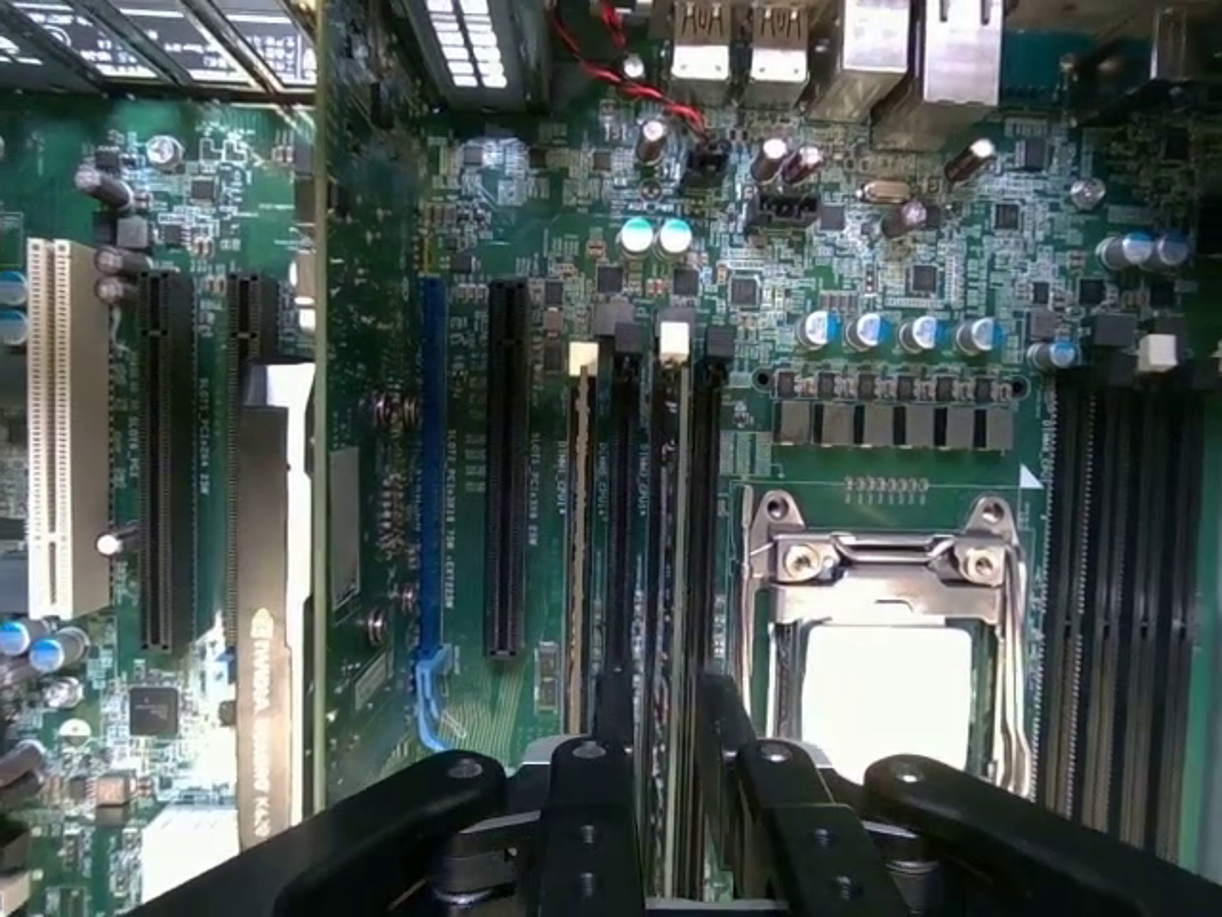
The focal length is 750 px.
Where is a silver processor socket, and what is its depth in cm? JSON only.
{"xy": [888, 633], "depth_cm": 18.6}
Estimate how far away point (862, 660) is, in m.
0.18
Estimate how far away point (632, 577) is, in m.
0.19
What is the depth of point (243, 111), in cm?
18.0
